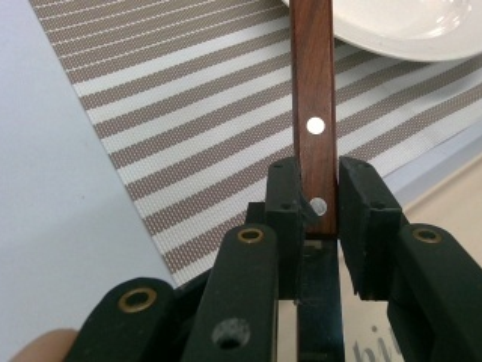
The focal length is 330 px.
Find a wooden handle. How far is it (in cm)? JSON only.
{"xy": [309, 107], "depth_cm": 10.2}
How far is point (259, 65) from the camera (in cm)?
23.2
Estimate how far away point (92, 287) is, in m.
0.156
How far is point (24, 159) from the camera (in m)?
0.178
